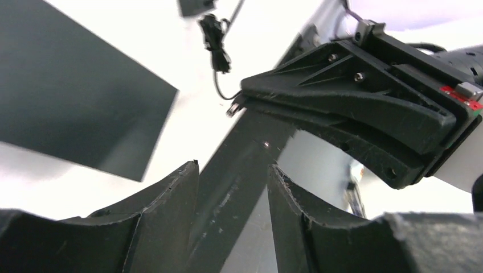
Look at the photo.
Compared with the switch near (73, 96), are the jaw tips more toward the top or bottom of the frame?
bottom
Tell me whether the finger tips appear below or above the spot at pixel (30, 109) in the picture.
below
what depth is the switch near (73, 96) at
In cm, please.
18.3
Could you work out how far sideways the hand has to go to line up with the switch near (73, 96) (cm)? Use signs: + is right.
-12.0
